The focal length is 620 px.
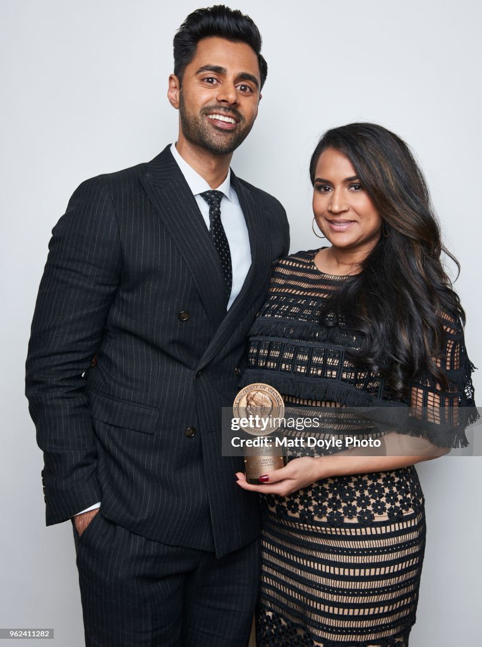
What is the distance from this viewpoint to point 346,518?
2123 millimetres

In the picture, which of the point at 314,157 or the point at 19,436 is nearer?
the point at 314,157

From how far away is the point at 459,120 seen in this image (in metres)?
3.05

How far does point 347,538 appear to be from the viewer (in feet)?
6.89

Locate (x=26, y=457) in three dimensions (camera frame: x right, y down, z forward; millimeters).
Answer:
(-1114, 696, 3225)

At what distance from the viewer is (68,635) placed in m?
3.32

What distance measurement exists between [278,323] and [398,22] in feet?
5.94

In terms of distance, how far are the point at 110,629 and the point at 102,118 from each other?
2307mm

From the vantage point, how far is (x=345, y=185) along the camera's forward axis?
231 cm

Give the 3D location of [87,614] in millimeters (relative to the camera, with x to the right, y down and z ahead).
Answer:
(-530, 1003, 2145)

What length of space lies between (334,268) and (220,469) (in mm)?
898

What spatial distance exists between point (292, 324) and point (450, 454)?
1.40 metres

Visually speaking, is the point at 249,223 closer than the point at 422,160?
Yes

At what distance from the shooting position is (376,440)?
2201 millimetres

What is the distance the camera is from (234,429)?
208 cm

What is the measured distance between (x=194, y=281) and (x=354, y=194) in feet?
2.32

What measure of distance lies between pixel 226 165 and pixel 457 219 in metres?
1.33

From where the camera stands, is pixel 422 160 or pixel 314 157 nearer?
pixel 314 157

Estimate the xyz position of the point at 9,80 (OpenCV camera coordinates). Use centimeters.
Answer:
(-113, -119, 304)

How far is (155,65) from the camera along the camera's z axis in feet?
10.2

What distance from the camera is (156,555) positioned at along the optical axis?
6.65 ft
